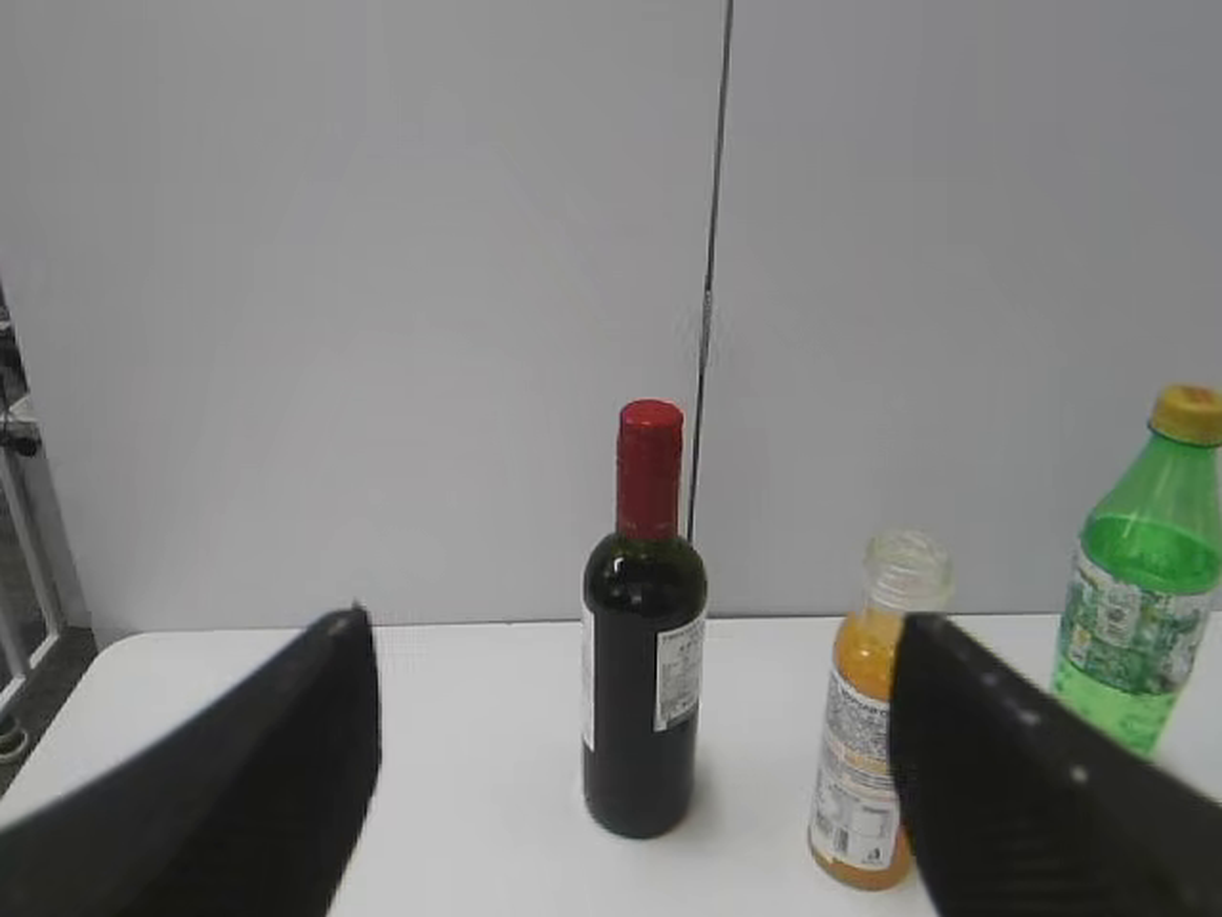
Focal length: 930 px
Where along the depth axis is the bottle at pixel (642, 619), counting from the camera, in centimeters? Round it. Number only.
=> 44
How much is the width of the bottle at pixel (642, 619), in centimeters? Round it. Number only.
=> 6
